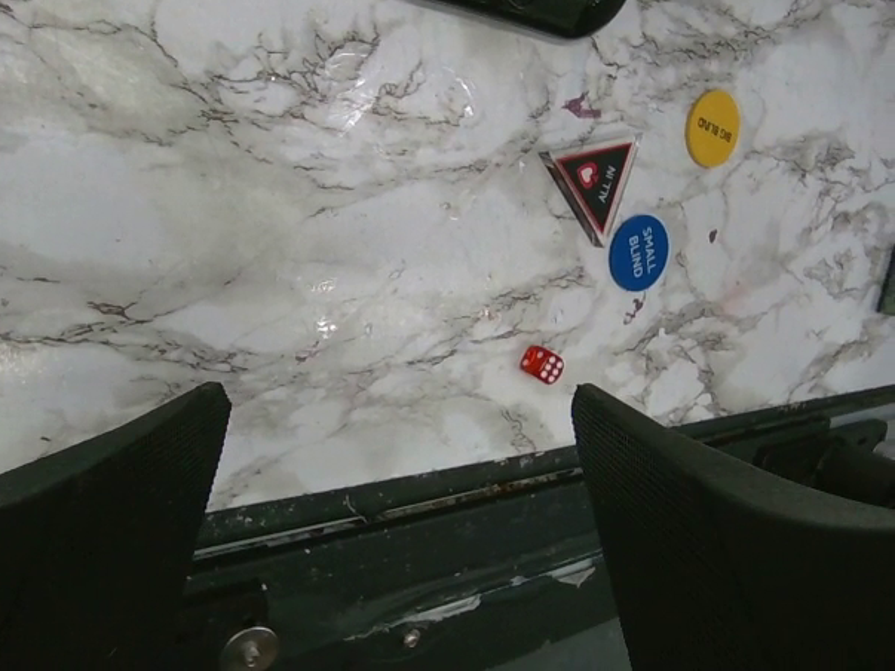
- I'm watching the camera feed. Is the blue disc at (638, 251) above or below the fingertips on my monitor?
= above
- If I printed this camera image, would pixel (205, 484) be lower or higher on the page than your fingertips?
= lower
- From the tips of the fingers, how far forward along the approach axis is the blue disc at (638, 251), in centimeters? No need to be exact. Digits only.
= 19
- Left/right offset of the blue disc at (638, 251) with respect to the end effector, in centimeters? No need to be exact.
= right: 14
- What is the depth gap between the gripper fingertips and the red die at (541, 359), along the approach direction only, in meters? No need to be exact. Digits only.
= 0.12
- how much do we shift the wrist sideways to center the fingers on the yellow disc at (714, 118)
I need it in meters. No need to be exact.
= right: 0.19
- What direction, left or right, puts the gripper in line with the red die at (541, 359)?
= right
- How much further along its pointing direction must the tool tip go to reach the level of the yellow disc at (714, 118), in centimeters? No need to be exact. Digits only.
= 26
